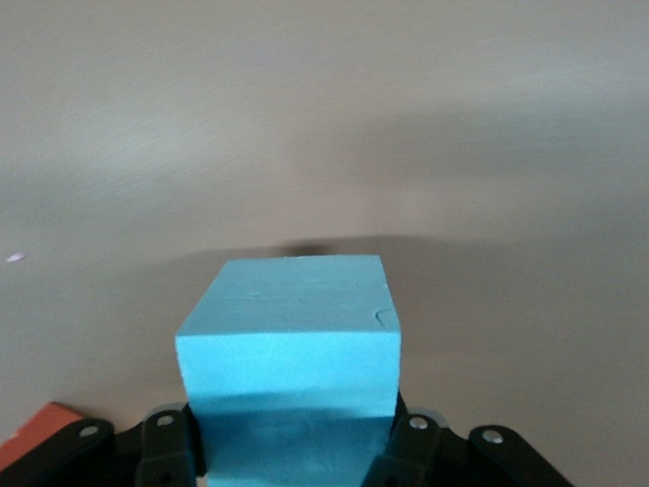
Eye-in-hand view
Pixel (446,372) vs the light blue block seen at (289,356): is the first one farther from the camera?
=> Yes
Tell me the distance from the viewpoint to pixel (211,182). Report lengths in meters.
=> About 0.194 m
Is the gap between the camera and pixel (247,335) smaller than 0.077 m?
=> No
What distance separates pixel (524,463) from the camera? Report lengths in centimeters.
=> About 9.5 cm
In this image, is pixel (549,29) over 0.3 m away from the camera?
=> No
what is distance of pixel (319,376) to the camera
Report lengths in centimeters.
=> About 10.9 cm
